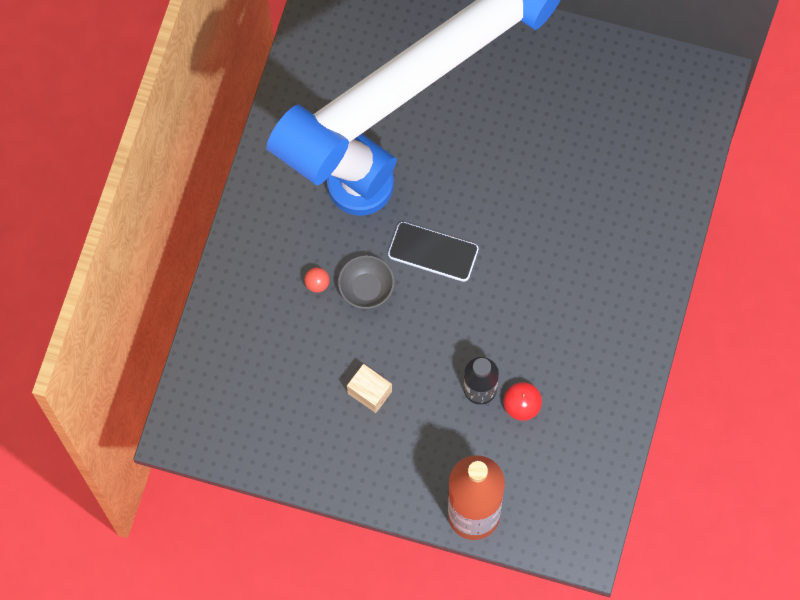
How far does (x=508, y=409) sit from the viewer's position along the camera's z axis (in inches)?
152.98

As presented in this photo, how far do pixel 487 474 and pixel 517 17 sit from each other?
746mm

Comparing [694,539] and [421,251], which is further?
[694,539]

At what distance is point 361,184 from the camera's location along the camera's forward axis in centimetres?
391.6

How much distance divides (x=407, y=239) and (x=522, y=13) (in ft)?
1.608

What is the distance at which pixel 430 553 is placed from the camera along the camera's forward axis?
180.84 inches

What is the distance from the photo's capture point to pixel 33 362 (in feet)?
15.499

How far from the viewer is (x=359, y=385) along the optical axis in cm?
389.2

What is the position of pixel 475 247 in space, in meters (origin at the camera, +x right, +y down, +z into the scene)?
(0.131, -0.091, 4.011)

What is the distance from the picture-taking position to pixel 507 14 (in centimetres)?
372.1

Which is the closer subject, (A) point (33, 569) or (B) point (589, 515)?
(B) point (589, 515)

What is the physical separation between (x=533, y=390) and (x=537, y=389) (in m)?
0.019

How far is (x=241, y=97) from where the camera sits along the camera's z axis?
14.884 ft

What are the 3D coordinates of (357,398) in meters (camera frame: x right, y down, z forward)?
(-0.072, 0.168, 3.924)

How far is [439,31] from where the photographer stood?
12.116ft

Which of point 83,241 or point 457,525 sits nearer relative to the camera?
point 457,525

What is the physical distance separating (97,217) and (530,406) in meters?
0.791
